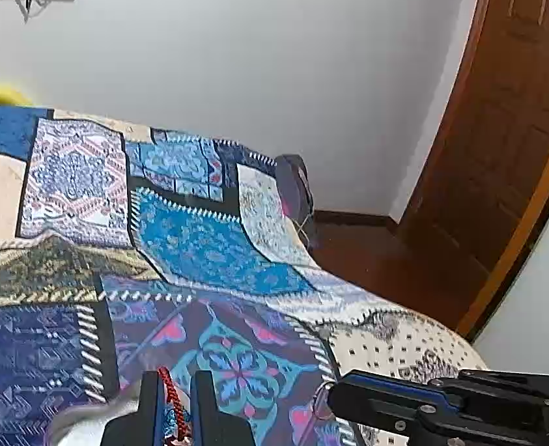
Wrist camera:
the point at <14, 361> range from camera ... 21.6cm
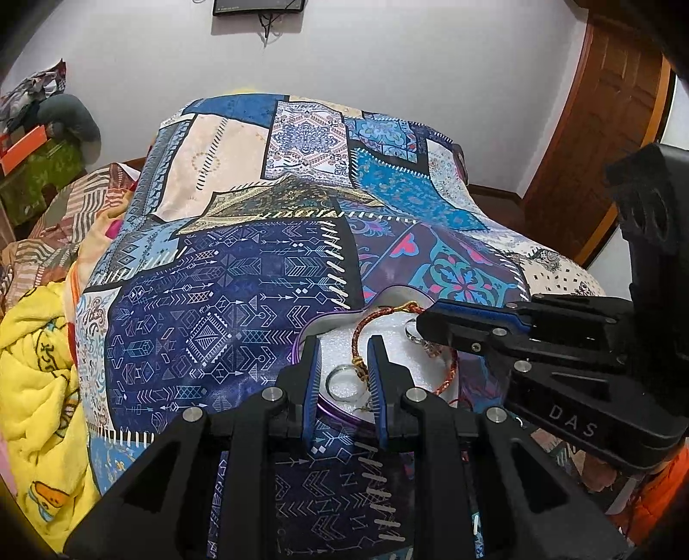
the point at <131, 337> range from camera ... 14.4cm
